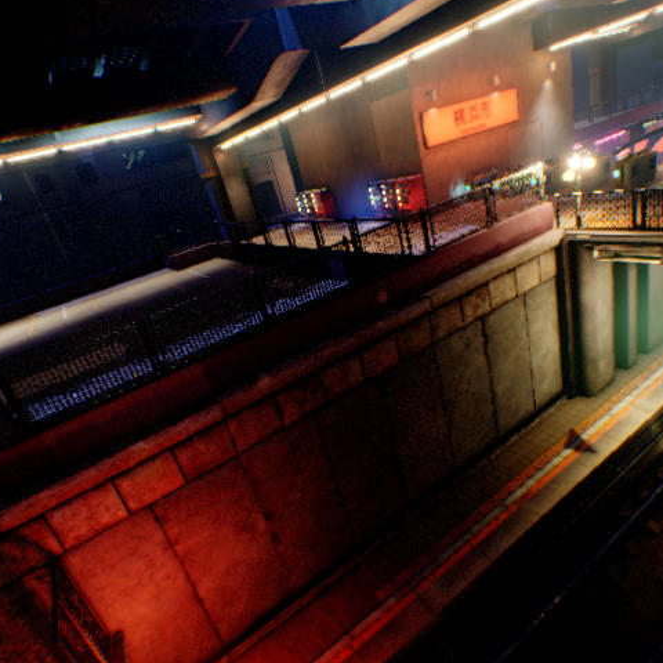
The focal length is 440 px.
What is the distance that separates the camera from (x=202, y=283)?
21.3m

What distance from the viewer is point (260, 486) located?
410 inches

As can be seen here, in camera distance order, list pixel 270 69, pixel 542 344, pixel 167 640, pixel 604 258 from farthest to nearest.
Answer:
pixel 270 69
pixel 542 344
pixel 604 258
pixel 167 640

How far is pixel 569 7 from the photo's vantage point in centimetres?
2005

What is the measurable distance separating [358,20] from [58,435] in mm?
12499

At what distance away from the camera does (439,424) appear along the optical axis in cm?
1327

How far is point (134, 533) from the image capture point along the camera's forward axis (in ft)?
29.7

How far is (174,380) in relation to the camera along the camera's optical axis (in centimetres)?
903

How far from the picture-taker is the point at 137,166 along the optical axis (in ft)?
122

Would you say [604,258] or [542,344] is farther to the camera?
[542,344]

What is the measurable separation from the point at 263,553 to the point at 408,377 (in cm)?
579

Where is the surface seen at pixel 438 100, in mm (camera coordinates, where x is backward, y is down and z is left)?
(-20972, -10962, -5062)

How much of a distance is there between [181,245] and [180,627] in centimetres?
3629

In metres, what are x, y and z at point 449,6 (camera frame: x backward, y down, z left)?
(-11.27, -8.28, -3.00)

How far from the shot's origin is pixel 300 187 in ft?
170

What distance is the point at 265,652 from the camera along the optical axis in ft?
34.9

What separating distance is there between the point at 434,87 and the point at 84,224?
1219 inches

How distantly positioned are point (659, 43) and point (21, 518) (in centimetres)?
7568

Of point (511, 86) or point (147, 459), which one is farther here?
point (511, 86)

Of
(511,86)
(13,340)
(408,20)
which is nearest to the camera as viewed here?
(408,20)

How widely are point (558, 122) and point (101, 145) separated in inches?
1297

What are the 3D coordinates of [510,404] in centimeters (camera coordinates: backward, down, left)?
(-1492, 245, -603)

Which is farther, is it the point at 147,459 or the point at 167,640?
the point at 167,640
